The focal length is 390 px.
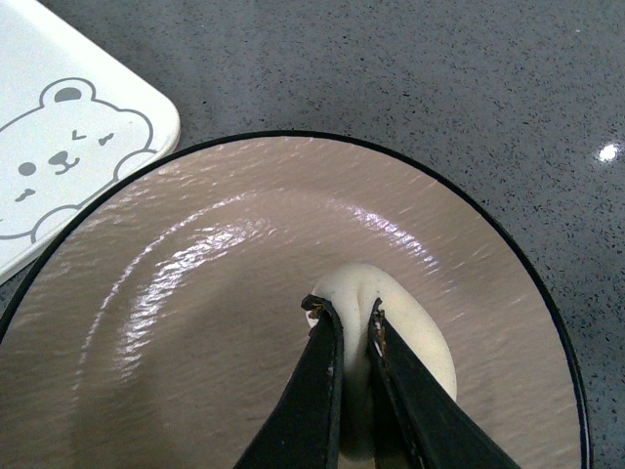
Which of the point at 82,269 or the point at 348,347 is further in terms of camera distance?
the point at 82,269

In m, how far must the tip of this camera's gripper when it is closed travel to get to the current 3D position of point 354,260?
0.089

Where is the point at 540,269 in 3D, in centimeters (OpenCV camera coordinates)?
(13.0, 1.7, 21.9)

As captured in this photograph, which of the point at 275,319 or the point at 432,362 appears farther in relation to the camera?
the point at 275,319

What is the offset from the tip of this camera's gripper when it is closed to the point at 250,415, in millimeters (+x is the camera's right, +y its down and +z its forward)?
(-34, 50, 56)

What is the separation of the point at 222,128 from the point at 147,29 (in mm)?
119

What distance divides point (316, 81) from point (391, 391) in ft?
0.828

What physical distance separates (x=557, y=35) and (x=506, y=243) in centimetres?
25.6

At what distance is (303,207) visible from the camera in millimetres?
193

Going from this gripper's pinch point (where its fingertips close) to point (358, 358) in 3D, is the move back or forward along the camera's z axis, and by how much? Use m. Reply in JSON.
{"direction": "back", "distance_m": 0.021}

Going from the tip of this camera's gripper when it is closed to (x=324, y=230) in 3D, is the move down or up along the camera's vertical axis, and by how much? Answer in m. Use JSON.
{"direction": "up", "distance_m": 0.026}

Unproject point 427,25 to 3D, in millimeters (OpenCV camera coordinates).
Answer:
(94, -175, 317)

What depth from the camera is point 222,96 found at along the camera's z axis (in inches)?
10.57

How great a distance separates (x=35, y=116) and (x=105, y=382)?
0.195 meters

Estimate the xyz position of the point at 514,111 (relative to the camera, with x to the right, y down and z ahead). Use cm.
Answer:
(14.4, -9.1, 27.5)

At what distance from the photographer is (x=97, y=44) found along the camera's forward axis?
28.8 cm

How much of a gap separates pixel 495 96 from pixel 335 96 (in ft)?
0.386

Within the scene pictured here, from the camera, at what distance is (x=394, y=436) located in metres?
0.066

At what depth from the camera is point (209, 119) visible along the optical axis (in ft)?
0.848

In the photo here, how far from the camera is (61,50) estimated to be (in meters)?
0.279

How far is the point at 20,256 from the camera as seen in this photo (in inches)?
7.63

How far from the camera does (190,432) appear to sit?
0.153 metres

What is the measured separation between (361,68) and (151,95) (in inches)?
5.88

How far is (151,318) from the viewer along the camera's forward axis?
169mm

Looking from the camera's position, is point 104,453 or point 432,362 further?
point 104,453

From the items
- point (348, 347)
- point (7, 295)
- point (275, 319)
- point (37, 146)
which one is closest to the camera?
point (348, 347)

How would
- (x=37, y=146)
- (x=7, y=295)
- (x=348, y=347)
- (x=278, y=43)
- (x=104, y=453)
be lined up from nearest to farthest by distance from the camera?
(x=348, y=347), (x=104, y=453), (x=7, y=295), (x=37, y=146), (x=278, y=43)
